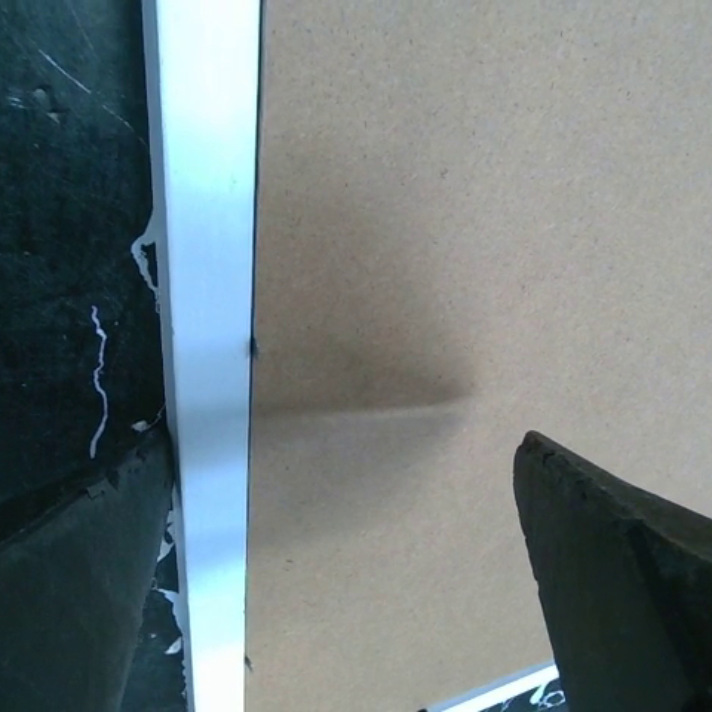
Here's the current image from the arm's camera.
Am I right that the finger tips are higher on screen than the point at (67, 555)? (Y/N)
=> Y
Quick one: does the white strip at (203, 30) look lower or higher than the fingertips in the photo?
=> higher
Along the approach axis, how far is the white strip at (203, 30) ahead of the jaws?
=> ~2.1 centimetres
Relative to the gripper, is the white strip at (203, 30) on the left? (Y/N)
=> Y
